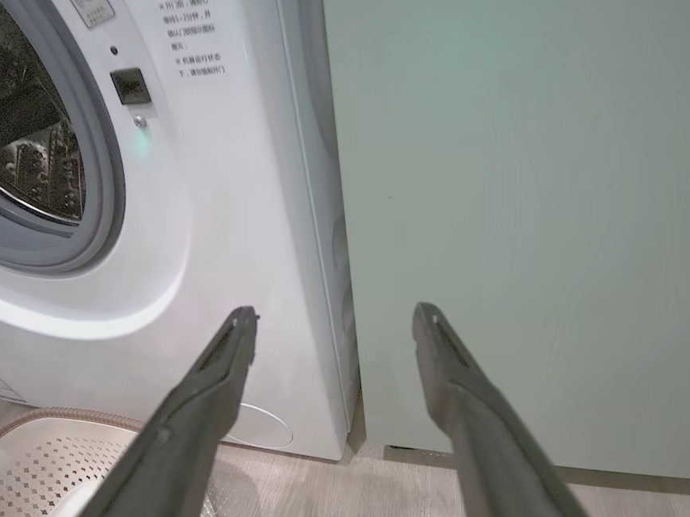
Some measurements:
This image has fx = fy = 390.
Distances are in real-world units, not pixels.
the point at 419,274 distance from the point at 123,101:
0.241 m
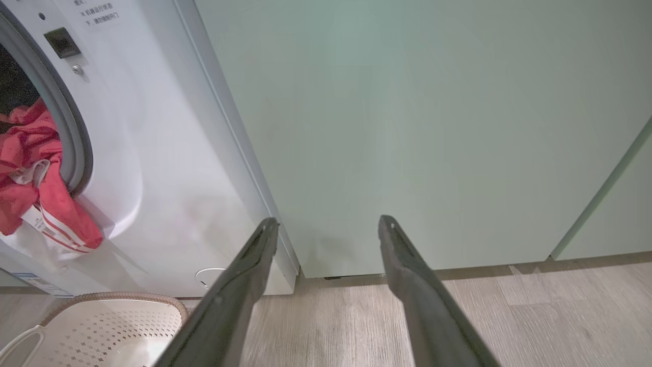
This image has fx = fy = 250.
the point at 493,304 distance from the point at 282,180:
0.453 m
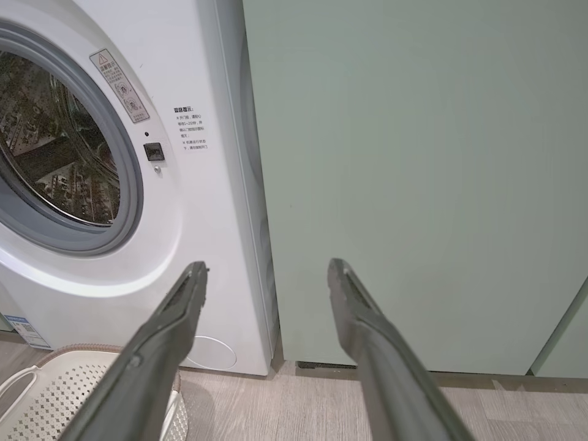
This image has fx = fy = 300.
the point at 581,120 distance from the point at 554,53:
0.076 m
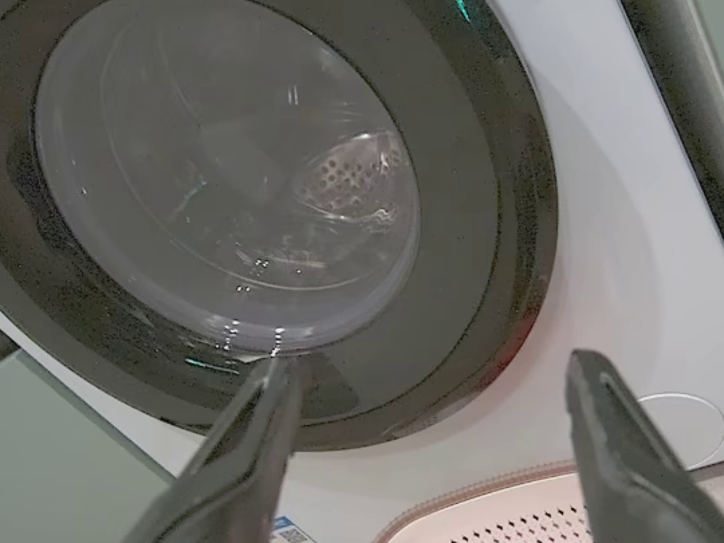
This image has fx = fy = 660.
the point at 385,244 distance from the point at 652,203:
0.211 m
